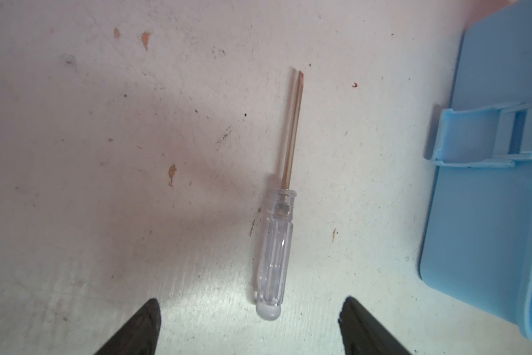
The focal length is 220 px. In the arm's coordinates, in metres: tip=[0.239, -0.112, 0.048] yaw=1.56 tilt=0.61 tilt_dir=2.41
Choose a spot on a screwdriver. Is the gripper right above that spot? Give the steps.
Screwdriver: at (274, 261)
Going straight down, the gripper lands at: (217, 277)
Gap right in the image ≈ 0.034 m
Gap up in the image ≈ 0.006 m
Image right, in the arm's axes = (cos(yaw), sin(yaw)) = (cos(1.56), sin(1.56)) = (0.011, 1.000)
Image up, in the arm's axes = (-sin(yaw), cos(yaw)) = (-1.000, 0.011)
Move = gap right · image right + gap up · image up = 0.034 · (0.011, 1.000) + 0.006 · (-1.000, 0.011) = (-0.006, 0.034) m
Target = tip + move = (0.239, -0.112) + (-0.006, 0.034) = (0.233, -0.078) m
Distance to move = √((-0.006)² + 0.034²) = 0.035 m
Lined up (within 0.02 m)? 0.035 ≥ 0.02, so no
